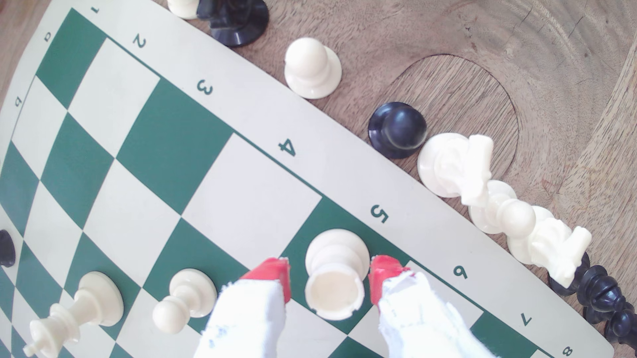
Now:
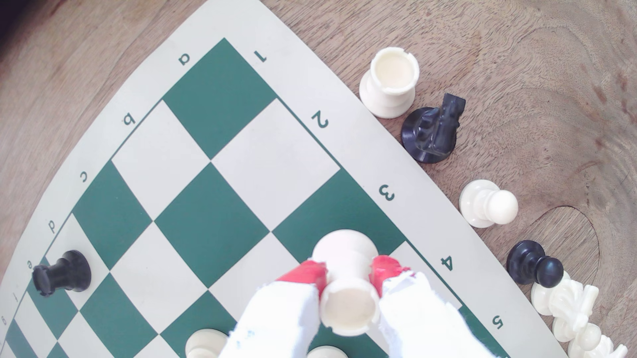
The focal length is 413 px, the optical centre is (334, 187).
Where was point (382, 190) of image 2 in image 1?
[200, 86]
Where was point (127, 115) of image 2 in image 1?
[17, 98]
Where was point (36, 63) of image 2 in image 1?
out of view
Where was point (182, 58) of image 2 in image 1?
[46, 36]
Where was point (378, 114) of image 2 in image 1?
[185, 16]
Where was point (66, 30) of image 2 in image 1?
out of view
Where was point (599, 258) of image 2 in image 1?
[516, 115]
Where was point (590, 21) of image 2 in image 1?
out of view
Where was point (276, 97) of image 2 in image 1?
[106, 37]
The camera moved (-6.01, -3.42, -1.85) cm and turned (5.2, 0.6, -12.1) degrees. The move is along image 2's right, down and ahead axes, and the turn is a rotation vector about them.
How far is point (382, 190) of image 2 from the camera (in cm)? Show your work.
Match in image 1: (200, 86)
Lens distortion: too large to triangulate
Estimated depth ~ 15.7 cm
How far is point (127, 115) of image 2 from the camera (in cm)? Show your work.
Match in image 1: (17, 98)
Lens distortion: too large to triangulate
Estimated depth ~ 16.1 cm
